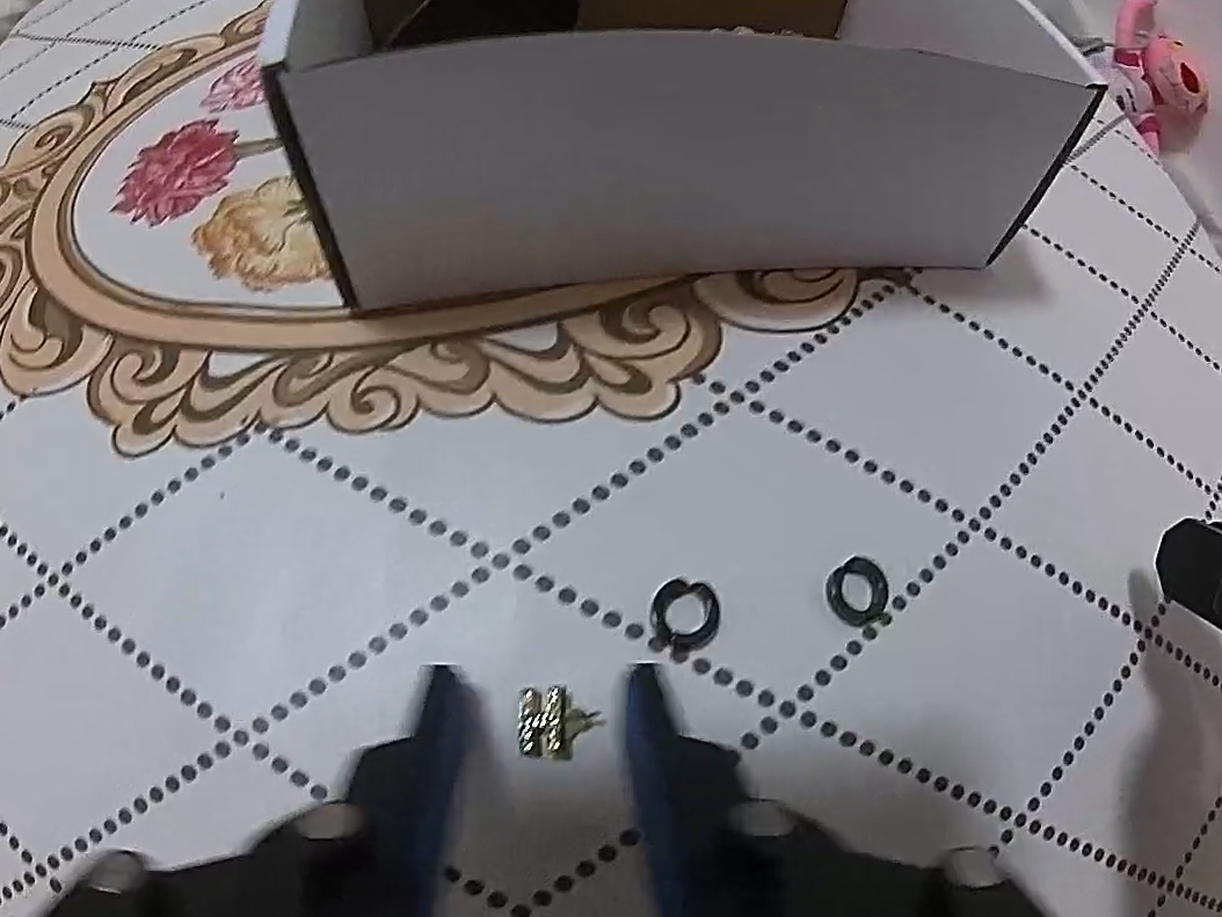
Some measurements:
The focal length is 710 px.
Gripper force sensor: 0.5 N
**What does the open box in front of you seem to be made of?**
Cardboard

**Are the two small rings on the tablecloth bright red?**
No, the two small rings are black or very dark, not bright red.

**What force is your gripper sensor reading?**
0.5 N

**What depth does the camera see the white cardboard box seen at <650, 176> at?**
5.2 inches

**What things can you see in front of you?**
I can see an open box, two small dark rings, a small gold-coloured piece of jewelry, a pink toy and a patterned tablecloth.

